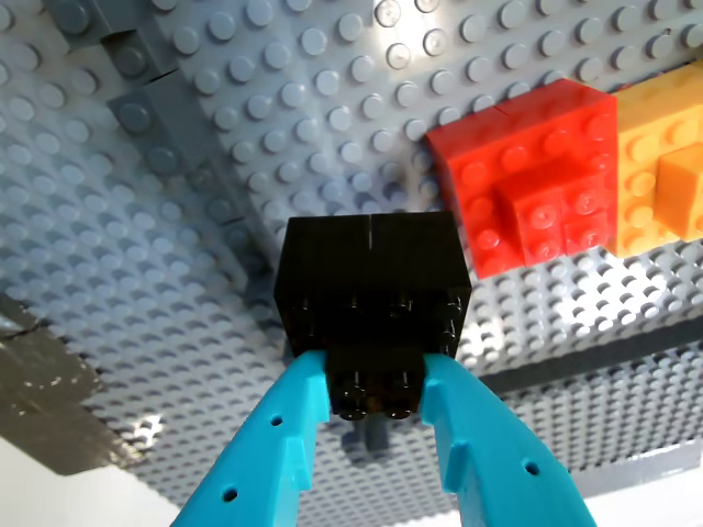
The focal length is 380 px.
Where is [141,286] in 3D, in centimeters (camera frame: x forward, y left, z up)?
(10.1, 5.6, -0.7)

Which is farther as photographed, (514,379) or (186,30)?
(514,379)

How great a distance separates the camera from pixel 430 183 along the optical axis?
0.293ft

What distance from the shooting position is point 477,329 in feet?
0.39

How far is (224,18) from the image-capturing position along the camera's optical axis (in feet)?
0.22

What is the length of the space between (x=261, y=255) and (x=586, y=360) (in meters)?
0.11

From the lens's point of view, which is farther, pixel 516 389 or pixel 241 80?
pixel 516 389

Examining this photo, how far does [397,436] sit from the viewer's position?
0.498 ft

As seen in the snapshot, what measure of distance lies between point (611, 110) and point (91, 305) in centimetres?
12.7

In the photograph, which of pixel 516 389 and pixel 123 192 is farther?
pixel 516 389

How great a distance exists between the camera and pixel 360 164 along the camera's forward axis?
0.283ft

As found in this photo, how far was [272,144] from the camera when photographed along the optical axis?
0.08m

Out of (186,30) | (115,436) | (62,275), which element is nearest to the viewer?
(186,30)

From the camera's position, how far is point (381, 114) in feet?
0.26

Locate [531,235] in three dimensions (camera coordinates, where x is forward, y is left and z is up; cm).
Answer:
(6.8, -3.1, 0.4)

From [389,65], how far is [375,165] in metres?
0.02

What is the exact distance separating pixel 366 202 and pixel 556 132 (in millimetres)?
41

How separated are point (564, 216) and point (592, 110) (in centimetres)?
1.8

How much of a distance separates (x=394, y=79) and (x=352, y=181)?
23 mm

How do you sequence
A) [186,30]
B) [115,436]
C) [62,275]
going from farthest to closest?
[115,436] → [62,275] → [186,30]

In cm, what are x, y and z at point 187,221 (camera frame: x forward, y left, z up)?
(9.2, 3.9, 0.9)

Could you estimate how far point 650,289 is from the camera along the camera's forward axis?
0.12 m

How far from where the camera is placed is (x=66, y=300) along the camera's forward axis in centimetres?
10.3
